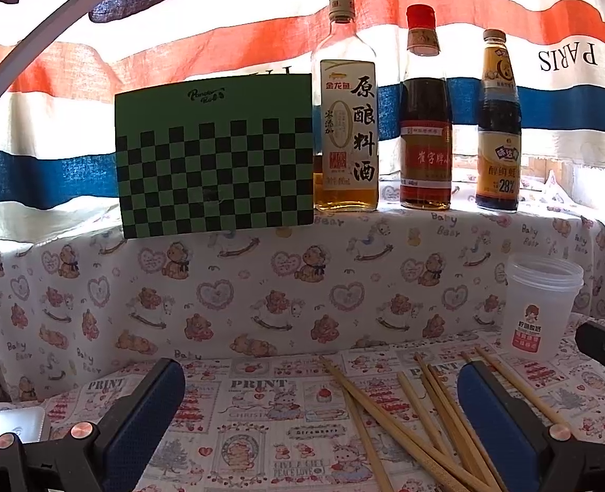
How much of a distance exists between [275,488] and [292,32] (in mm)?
476

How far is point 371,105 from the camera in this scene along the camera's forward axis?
0.308m

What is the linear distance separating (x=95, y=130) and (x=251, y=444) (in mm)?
342

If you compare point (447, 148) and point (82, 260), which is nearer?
point (82, 260)

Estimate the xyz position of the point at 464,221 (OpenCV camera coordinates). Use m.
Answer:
(0.176, -0.029, 0.321)

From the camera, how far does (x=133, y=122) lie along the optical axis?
0.236 meters

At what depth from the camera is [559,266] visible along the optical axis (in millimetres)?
300

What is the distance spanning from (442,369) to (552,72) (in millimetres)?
466

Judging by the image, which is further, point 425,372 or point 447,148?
point 447,148

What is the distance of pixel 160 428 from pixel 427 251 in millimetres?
304

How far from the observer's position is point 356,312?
1.089 feet

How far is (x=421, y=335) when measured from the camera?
350 mm

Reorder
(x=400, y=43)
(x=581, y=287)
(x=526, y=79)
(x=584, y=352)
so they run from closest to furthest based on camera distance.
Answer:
(x=584, y=352) → (x=581, y=287) → (x=400, y=43) → (x=526, y=79)

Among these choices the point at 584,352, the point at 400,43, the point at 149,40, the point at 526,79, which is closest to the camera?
the point at 584,352

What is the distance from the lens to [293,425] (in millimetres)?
228

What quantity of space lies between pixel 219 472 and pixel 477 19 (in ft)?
1.822

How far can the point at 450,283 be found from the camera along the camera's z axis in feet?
1.110

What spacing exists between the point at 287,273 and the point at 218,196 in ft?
0.333

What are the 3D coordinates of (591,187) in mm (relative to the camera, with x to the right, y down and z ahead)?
(525, -120, 409)

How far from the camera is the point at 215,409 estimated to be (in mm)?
247

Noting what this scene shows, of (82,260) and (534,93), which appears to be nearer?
(82,260)

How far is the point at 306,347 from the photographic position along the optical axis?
335 millimetres

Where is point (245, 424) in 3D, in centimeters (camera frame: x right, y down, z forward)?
(-4.7, 14.2, 22.9)
